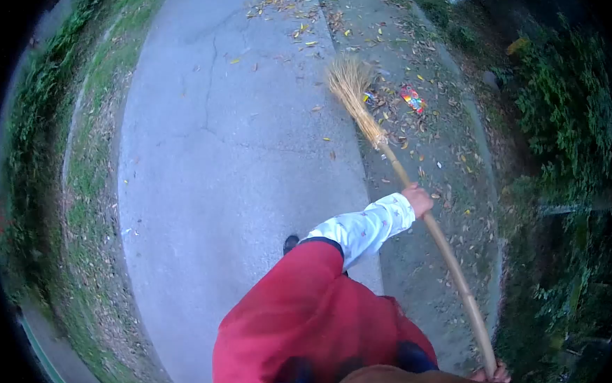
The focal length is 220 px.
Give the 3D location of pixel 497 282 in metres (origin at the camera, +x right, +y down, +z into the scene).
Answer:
(1.675, 0.799, 1.192)

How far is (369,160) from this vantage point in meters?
1.42

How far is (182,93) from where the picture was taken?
4.756 feet

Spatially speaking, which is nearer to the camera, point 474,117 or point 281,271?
point 281,271

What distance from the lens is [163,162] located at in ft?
4.44

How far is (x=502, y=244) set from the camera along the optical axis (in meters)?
1.28

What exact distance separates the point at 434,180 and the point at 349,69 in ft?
3.22

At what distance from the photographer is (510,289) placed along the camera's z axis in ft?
3.72

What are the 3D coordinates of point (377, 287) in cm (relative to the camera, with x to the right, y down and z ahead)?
(48.1, 65.7, 131.1)

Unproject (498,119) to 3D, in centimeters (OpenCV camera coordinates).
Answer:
(191.4, -74.6, 141.4)

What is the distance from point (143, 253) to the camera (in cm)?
126.1

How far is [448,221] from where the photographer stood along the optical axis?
1316 millimetres

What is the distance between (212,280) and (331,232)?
1270mm

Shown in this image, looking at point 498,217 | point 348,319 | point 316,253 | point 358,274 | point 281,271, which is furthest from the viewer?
point 498,217

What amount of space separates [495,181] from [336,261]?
6.530 feet

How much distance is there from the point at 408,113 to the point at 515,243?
5.302ft

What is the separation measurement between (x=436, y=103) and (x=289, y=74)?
1.23 m

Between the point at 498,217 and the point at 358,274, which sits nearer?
the point at 358,274

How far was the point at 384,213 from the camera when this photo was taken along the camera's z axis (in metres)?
0.43

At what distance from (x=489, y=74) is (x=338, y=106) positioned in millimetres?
1956

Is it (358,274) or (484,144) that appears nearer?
(358,274)

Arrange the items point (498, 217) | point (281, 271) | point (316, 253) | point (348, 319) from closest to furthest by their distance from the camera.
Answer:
point (348, 319) < point (281, 271) < point (316, 253) < point (498, 217)

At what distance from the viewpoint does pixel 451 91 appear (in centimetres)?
148.1
